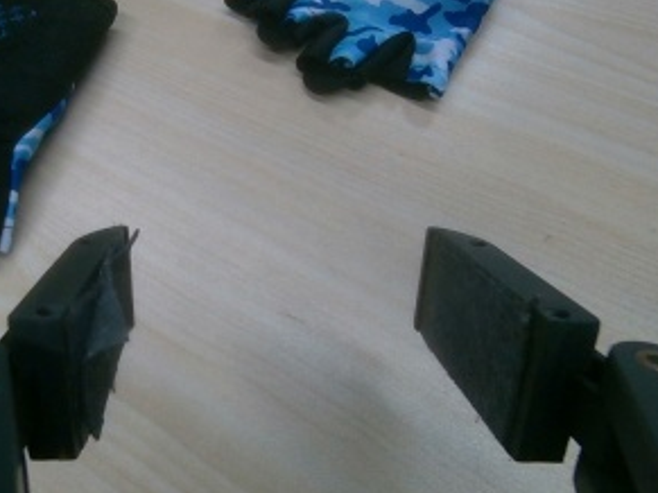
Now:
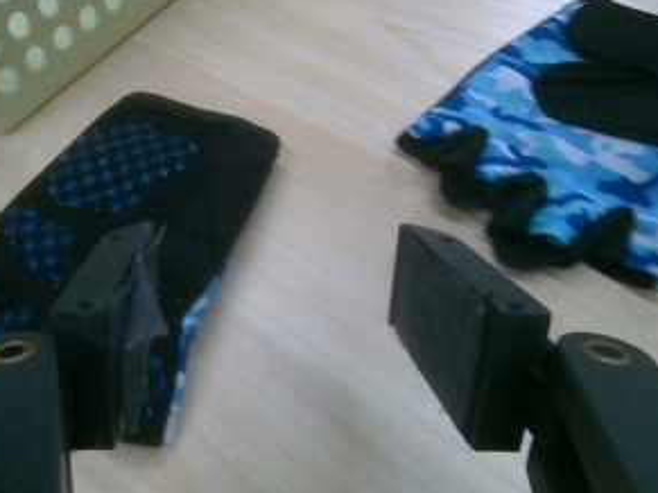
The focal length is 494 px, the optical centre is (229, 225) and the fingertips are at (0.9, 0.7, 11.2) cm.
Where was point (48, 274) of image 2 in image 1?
out of view
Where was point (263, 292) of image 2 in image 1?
[100, 133]
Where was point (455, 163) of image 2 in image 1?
[270, 10]
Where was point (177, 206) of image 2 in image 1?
[11, 57]
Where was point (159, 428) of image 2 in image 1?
out of view
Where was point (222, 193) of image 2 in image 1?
[56, 45]
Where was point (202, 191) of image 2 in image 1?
[35, 41]
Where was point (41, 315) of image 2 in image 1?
out of view
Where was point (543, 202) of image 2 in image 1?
[343, 36]
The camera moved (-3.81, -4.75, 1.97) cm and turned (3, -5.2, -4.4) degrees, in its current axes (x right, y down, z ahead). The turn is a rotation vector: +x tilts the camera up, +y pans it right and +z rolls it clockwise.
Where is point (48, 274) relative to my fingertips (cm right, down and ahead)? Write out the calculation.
In image 1: out of view, so can't triangulate
Estimated depth ≈ 15.5 cm
Right of the camera = (x - centre x) * depth / focal length = (48 - 229) * 15.5 / 494 = -5.7 cm
Down from the camera = (y - centre y) * depth / focal length = (274 - 225) * 15.5 / 494 = 1.5 cm
From the fingertips = (right, down, depth) - fingertips = (-5.7, 1.5, 15.5) - (0.9, 0.7, 11.2) = (-6.6, 0.8, 4.3) cm
Would closing now pinch that exact spot? no
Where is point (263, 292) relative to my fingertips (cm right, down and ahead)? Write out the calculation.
In image 1: (100, 133)
Lens distortion: small
Without the rotation = (100, 133) rotated by (-3, 5.2, 4.4) degrees = (154, 153)
Disparity in y = 153 - 292 = -139 px
Pixels from centre = 153 - 225 = -72 px
Depth = (focal length * move down - pixels from centre * move ahead) / disparity = (494 * (-4.75) - (-72) * 1.97) / (-139) = (-2346.5 - (-141.84)) / (-139) = -2204.66 / (-139) = 15.9 cm
Right of the camera = (x - centre x) * depth / focal length = (263 - 229) * 15.9 / 494 = 1.1 cm
Down from the camera = (y - centre y) * depth / focal length = (292 - 225) * 15.9 / 494 = 2.2 cm
From the fingertips = (right, down, depth) - fingertips = (1.1, 2.2, 15.9) - (0.9, 0.7, 11.2) = (0.2, 1.5, 4.7) cm
Would closing now pinch that exact spot? no
